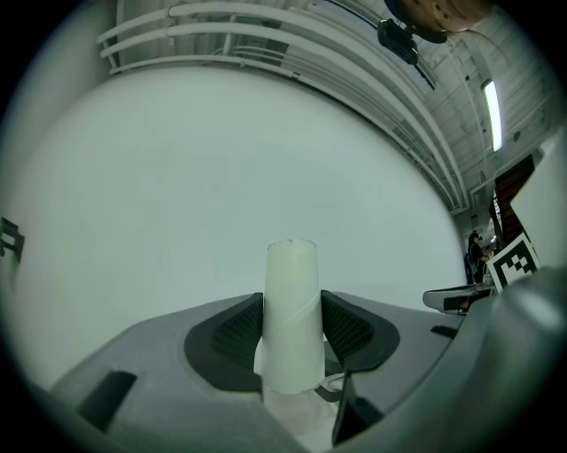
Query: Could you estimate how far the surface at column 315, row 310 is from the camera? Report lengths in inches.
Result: 3.8
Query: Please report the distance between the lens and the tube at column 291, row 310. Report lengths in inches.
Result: 3.7
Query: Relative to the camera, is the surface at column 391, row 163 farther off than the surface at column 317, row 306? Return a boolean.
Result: True
